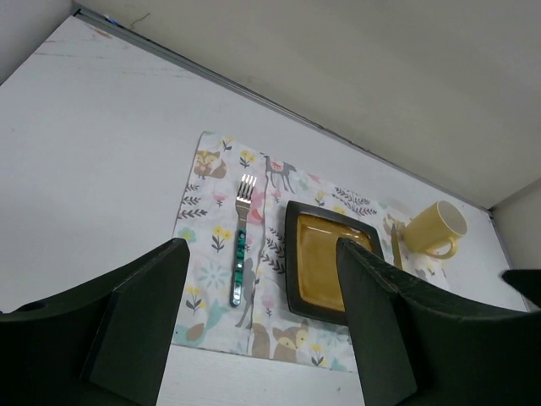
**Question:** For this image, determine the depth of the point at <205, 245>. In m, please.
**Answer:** about 0.457 metres

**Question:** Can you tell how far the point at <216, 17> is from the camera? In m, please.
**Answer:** about 0.599 metres

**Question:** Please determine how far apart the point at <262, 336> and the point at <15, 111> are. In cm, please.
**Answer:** about 43.8 centimetres

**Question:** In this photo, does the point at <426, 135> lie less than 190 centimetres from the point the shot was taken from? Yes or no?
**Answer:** yes

